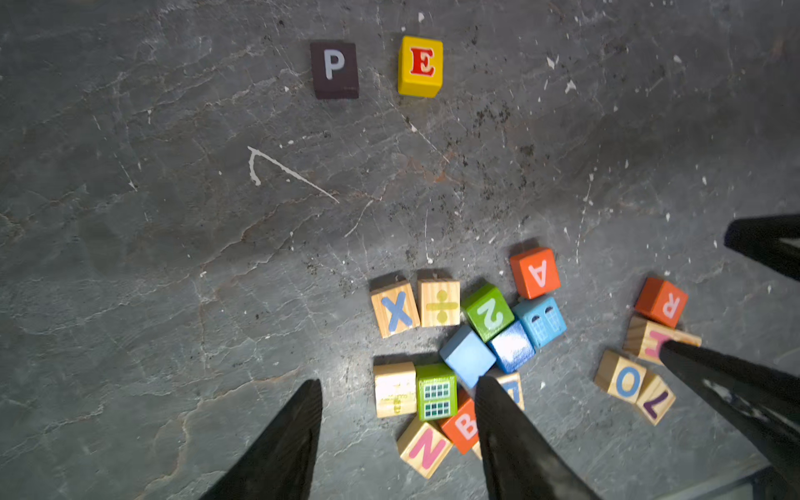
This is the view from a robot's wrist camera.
<question>Planning a pinch grasp on the green block at column 490, row 315: how wide is it?</question>
<answer>About 3.0 cm</answer>
